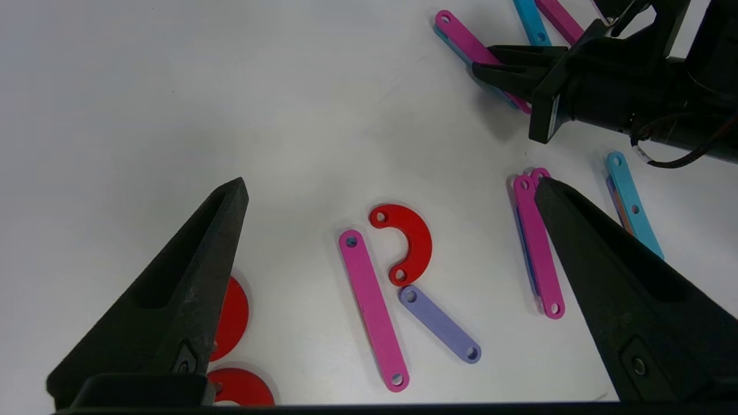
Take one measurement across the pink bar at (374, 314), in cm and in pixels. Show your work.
Real size ≈ 13.2 cm
Edges: (347, 230), (400, 391)
Apparent size = √((400 - 347)² + (391 - 230)²) = 169 px
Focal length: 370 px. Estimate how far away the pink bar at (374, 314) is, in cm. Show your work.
Depth = focal length × real size / apparent size = 370 × 13.2 / 169 = 28.9 cm
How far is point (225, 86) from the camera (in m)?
0.31
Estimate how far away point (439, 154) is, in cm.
33.7
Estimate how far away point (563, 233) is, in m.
0.11
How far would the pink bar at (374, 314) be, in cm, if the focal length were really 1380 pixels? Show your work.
Depth = focal length × real size / apparent size = 1380 × 13.2 / 169 = 107.8 cm
